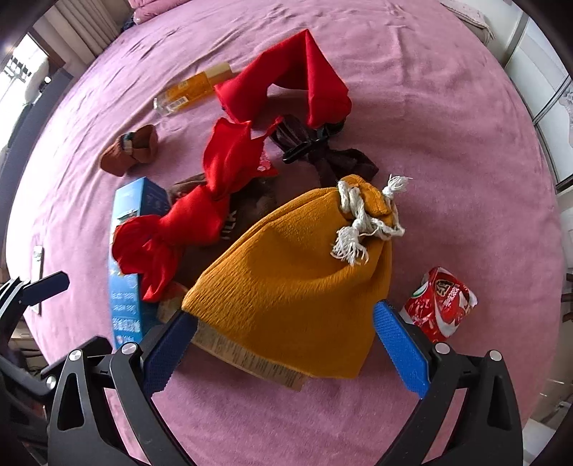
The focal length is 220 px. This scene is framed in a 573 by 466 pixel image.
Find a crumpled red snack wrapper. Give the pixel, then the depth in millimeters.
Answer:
(439,304), 124 millimeters

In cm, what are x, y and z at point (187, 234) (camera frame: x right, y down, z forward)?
(-6.8, -0.4, 14.4)

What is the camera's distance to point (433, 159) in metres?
0.177

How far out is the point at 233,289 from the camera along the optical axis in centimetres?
9.8

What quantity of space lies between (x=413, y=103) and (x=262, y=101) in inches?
7.06

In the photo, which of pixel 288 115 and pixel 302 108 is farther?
pixel 302 108

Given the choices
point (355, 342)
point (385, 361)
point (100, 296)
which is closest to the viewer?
point (355, 342)

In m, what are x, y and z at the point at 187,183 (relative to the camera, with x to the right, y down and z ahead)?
(-0.077, -0.045, 0.157)

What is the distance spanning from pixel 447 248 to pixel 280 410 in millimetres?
206

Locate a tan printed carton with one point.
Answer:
[251, 358]

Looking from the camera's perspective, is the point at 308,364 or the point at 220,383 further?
the point at 220,383

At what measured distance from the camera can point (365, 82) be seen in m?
0.209

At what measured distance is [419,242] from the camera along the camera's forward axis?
164 millimetres

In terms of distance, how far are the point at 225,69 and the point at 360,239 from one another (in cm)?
28.3

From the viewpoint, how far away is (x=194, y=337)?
0.140 m

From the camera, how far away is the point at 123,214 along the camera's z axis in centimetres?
16.4

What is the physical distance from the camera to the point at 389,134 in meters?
0.189

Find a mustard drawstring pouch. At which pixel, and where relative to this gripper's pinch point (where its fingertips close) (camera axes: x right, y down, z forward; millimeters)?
[297,279], offset (5, -17, -20)

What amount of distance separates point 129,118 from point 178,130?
0.147 metres

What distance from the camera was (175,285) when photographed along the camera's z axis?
0.489 ft
